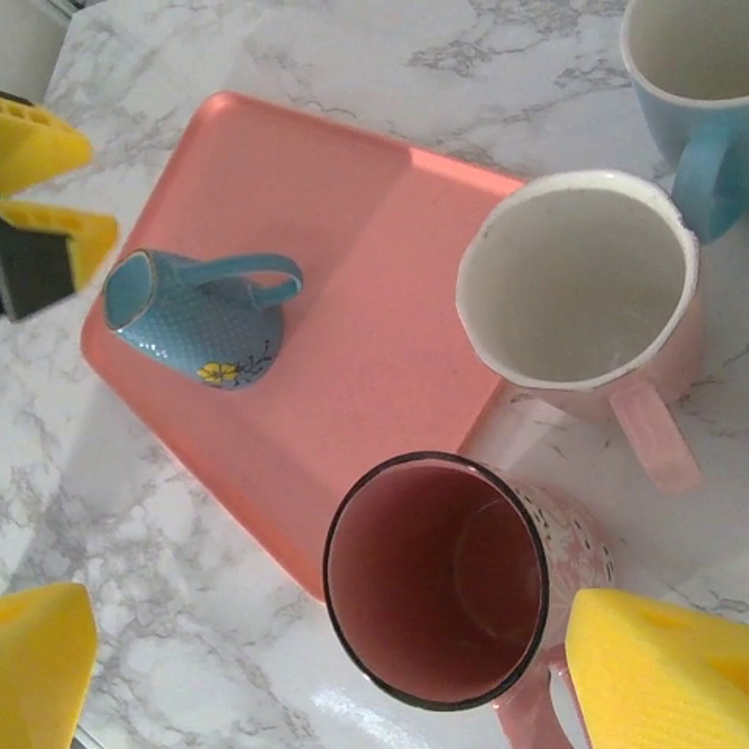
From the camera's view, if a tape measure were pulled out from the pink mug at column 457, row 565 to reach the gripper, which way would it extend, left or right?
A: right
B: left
B
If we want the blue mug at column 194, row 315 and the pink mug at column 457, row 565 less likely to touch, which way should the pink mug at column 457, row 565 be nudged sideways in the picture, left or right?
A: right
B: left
A
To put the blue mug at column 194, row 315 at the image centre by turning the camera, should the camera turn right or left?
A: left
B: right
A
